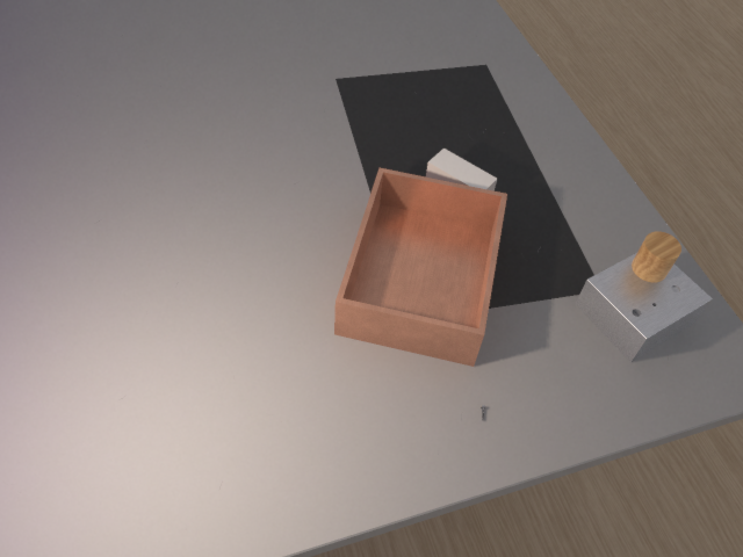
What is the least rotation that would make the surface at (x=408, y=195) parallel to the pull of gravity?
0°
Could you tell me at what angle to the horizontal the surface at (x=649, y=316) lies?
0°
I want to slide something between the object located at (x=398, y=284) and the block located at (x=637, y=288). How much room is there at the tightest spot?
5.3 in
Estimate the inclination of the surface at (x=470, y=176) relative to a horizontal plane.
0°
